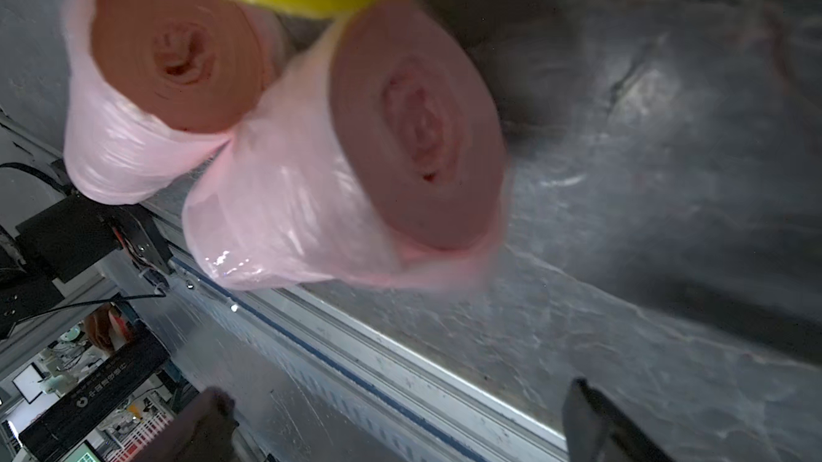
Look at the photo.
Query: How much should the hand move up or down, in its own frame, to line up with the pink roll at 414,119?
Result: Up by 5.9 cm.
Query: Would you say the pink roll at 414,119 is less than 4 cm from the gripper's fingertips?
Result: No.
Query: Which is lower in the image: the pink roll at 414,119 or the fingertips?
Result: The fingertips.
